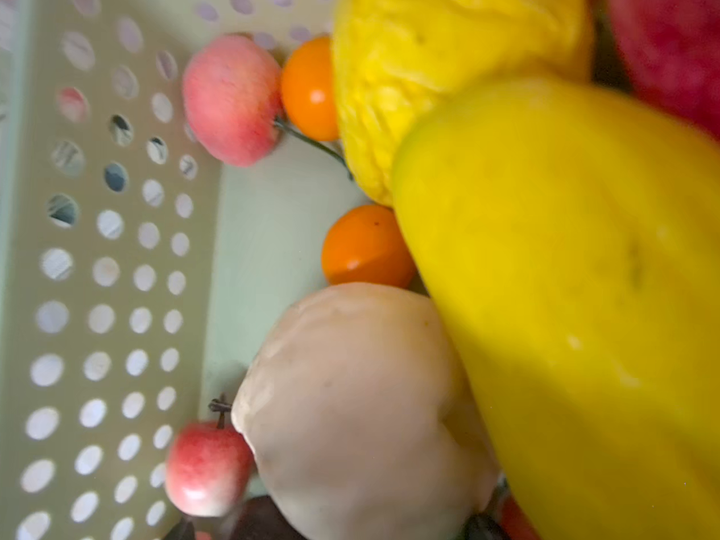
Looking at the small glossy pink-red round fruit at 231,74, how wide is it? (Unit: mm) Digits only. 35
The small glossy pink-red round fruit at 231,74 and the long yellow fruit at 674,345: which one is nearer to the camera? long yellow fruit
